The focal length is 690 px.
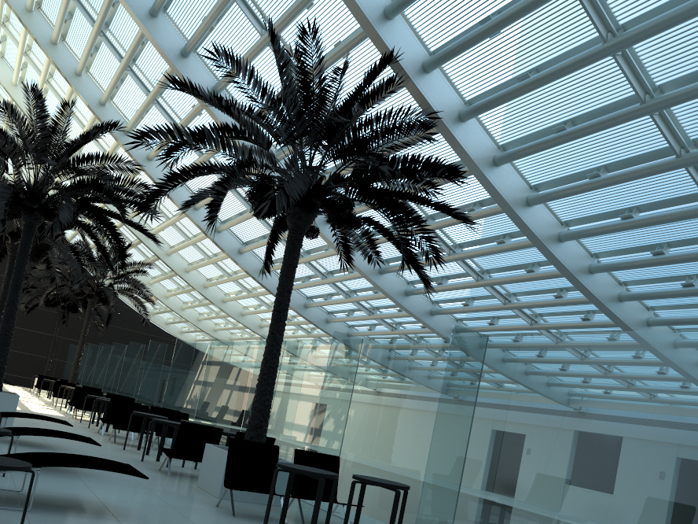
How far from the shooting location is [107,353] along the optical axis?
27.4 m

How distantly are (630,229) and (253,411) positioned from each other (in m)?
6.66

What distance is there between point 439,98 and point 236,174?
3710 mm

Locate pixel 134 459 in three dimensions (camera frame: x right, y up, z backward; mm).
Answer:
(-3761, -3435, -11646)

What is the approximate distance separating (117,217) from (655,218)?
10.5 meters

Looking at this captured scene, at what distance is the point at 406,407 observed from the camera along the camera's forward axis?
28.8 ft

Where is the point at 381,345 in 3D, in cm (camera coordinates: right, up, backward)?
(47, -119, -978)

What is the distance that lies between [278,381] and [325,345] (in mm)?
1743

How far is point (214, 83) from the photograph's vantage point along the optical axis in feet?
53.0

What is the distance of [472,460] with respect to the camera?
7.39 m

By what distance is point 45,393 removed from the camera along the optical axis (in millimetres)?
32445

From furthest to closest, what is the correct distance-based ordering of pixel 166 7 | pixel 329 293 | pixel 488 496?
1. pixel 329 293
2. pixel 166 7
3. pixel 488 496

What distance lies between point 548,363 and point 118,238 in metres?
10.2

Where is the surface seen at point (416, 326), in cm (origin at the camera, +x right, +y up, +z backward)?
(207, -197, -2110)

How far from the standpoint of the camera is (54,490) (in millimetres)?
7147

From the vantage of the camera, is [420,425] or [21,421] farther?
[21,421]

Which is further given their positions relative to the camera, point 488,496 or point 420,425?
point 420,425

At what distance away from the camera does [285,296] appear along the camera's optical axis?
10.3 meters

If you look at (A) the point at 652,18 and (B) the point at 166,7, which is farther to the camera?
(B) the point at 166,7

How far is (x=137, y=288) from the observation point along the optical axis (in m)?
26.8

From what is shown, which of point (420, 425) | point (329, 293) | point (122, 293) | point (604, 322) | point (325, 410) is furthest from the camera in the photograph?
point (122, 293)

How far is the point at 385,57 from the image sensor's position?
10.3 meters

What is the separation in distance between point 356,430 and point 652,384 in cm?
483
